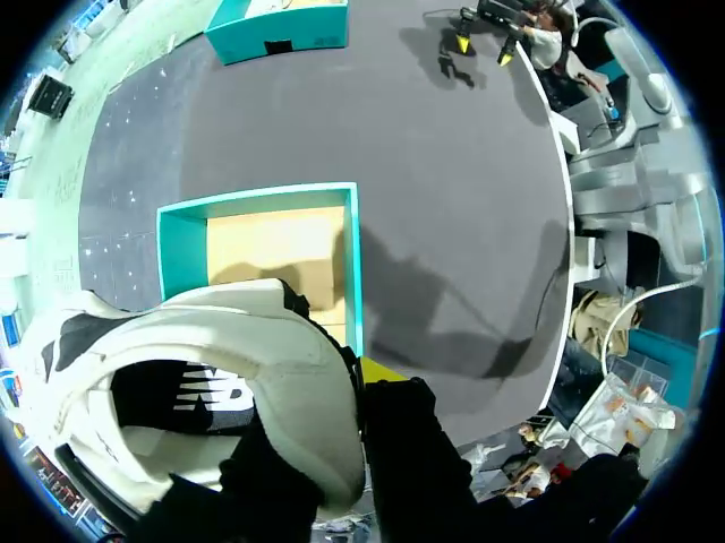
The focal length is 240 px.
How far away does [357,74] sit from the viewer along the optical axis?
387mm

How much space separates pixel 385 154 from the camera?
41.3cm

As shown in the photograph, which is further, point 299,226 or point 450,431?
point 450,431

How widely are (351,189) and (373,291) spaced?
0.211 m

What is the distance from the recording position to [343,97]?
0.393 meters

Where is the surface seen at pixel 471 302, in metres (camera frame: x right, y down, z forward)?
(0.244, 0.066, 0.456)

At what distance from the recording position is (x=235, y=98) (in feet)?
1.218

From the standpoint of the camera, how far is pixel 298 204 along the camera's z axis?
360mm

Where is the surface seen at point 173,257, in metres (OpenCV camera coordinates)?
(-0.286, -0.021, 0.300)

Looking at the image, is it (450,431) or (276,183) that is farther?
(450,431)

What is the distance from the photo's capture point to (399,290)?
1.449 feet

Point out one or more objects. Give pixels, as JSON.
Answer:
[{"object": "white shoe", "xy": [227, 375]}]

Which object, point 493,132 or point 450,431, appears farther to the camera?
point 450,431

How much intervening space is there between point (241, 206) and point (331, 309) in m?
0.235

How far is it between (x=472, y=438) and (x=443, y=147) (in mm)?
760

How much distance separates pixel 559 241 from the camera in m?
0.464

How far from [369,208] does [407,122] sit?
203 millimetres

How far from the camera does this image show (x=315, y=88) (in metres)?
0.385
